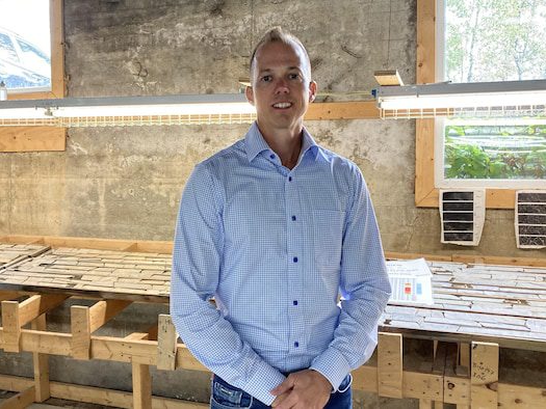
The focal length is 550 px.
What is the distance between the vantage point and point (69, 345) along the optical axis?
2.38 meters

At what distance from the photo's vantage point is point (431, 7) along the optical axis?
123 inches

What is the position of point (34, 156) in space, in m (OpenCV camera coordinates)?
(-1.69, -0.34, 3.84)

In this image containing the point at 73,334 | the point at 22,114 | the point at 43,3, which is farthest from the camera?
the point at 43,3

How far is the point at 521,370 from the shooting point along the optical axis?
3117 mm

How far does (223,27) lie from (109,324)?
7.02ft

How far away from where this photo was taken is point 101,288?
2.63m

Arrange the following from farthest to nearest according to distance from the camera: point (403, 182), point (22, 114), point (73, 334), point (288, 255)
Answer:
point (403, 182) > point (22, 114) > point (73, 334) > point (288, 255)

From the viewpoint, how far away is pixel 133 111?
264 centimetres

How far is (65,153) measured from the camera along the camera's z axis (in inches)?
149

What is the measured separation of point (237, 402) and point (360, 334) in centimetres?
34

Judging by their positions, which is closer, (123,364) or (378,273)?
(378,273)

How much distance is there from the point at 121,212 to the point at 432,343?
2.20m

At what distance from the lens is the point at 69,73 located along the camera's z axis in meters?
3.74

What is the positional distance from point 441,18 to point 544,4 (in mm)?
537

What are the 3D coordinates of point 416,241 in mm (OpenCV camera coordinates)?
(841, 217, 3281)

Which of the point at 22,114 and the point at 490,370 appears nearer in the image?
the point at 490,370

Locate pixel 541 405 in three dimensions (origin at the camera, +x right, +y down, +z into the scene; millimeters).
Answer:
(917, 689, 1932)

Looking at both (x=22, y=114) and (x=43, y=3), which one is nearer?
(x=22, y=114)

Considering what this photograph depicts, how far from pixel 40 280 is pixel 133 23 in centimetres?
183

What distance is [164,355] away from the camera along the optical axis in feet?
7.22

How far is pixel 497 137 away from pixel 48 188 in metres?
2.95

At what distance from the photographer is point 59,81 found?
373 cm
